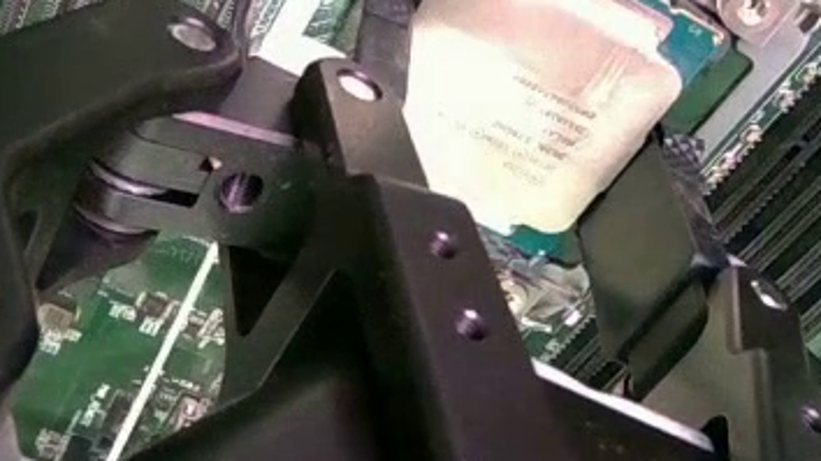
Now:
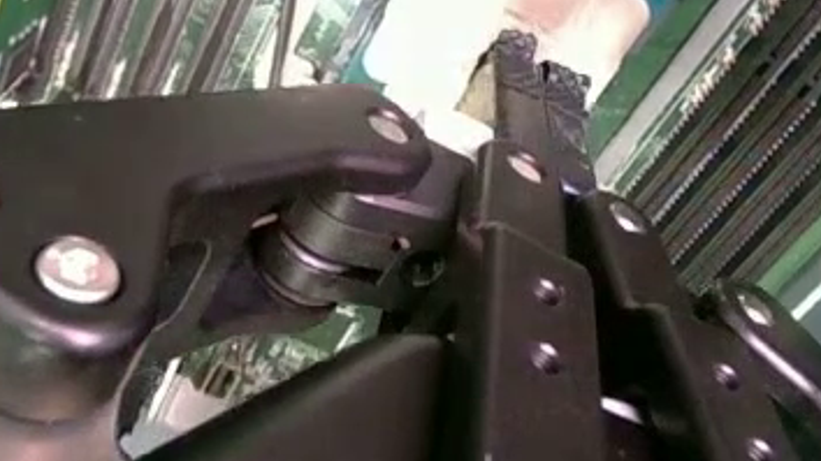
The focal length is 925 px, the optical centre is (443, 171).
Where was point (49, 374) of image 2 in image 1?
on the gripper
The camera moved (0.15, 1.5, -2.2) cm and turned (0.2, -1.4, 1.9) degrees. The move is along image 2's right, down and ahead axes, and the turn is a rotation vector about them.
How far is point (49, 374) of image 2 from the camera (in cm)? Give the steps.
Same point in image 1: it moves with the camera, so can't triangulate
Estimated depth ≈ 6.6 cm
